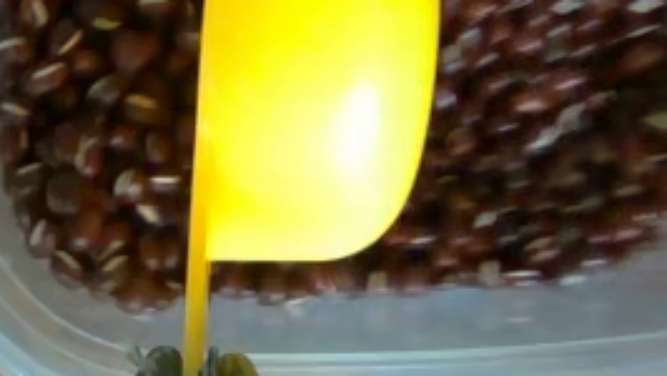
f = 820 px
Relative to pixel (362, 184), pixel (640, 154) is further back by 7 cm.
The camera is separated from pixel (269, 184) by 10 cm.
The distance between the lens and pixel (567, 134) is 17 cm.
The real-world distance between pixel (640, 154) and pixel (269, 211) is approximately 10 cm.
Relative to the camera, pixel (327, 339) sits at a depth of 20 cm.
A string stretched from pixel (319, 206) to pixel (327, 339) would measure 9 cm.
